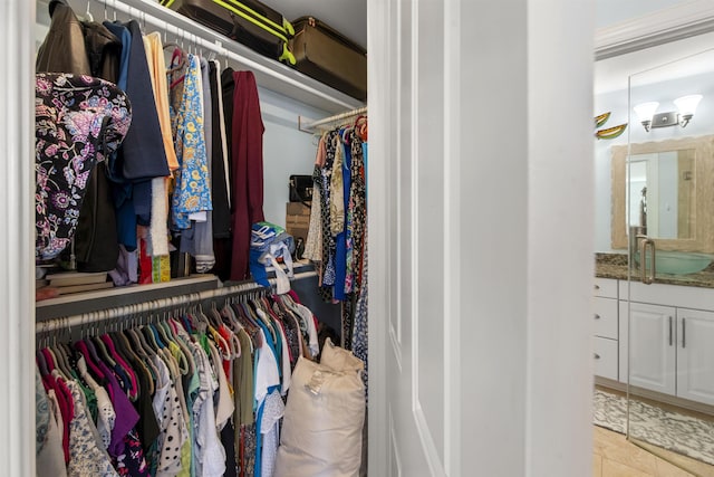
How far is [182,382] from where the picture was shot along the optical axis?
103 centimetres

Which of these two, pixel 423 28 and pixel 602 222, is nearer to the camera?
pixel 423 28

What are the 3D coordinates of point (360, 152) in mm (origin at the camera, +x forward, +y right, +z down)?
(1442, 19, -414)

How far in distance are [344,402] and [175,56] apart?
4.57ft

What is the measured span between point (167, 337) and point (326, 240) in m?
0.79

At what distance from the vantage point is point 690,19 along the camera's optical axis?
3.01 ft

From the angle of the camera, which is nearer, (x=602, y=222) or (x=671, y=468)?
(x=671, y=468)

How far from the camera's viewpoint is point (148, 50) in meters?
0.94

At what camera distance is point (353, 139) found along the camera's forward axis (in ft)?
4.84

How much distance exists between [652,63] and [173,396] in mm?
2516

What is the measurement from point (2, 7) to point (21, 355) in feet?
1.47

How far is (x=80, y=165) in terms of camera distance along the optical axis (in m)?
0.53

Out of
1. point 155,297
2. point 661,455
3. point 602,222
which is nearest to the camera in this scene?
point 155,297

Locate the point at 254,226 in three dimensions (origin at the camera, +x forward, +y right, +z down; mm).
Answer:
(1331, -454, -55)

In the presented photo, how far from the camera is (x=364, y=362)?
1314 millimetres

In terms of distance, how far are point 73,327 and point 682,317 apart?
2903 millimetres

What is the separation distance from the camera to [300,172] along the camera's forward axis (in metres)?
1.84

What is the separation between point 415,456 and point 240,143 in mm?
1107

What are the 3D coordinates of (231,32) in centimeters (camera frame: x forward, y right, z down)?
(120, -50, -82)

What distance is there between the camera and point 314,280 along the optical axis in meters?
1.94

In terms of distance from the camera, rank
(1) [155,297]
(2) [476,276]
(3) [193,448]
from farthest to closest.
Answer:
(1) [155,297] → (3) [193,448] → (2) [476,276]

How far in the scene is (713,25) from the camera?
2.99 ft

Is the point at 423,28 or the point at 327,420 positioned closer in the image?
the point at 423,28
